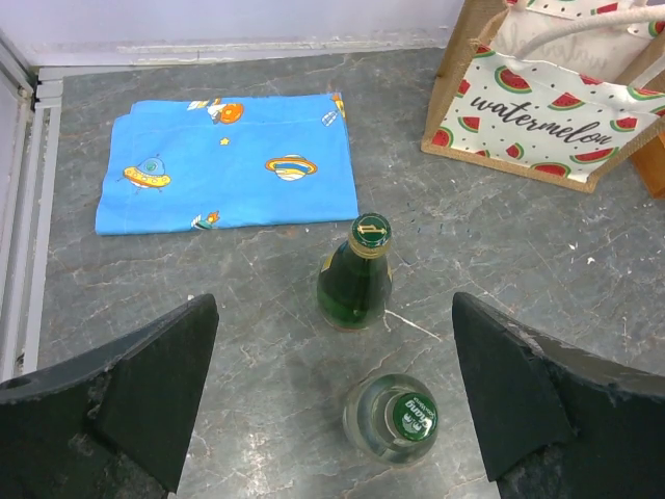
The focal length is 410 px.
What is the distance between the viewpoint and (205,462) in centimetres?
36.5

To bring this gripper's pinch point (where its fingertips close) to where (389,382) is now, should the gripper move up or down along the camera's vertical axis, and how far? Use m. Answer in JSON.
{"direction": "down", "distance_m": 0.067}

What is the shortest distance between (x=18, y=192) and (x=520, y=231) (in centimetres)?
58.4

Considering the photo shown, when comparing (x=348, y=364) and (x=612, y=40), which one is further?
(x=612, y=40)

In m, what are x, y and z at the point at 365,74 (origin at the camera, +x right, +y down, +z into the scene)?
(0.036, -0.239, 0.555)

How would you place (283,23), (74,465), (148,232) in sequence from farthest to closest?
(283,23), (148,232), (74,465)

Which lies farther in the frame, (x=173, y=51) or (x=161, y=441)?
(x=173, y=51)

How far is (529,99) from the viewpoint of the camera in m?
0.41

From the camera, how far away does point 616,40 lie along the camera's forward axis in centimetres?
44.8

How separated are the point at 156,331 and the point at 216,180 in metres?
0.39

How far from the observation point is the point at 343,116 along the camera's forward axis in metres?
0.51

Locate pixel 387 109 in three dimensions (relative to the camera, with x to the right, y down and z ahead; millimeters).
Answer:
(63, -183, 533)

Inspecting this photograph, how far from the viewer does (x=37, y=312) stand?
40.5cm

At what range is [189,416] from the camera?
0.399ft

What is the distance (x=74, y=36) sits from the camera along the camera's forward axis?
511 millimetres

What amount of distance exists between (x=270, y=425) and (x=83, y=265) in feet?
0.85

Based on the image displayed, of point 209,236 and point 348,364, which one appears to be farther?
point 209,236

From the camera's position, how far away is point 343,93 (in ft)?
1.77

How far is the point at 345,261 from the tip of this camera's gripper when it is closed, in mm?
144

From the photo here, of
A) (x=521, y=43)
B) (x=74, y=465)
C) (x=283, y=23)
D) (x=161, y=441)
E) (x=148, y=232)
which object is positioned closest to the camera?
(x=74, y=465)

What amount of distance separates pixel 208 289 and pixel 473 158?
352mm

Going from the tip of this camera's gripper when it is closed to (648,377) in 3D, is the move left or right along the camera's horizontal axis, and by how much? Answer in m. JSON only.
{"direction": "right", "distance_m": 0.061}

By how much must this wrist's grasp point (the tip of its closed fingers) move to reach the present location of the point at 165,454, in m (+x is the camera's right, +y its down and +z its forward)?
(-0.042, 0.034, -0.045)

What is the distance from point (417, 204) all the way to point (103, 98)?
0.42 metres

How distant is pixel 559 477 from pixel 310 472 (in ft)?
1.10

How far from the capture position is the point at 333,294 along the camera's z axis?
12.98 inches

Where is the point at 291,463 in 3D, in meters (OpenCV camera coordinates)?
(-0.043, 0.196, 0.369)
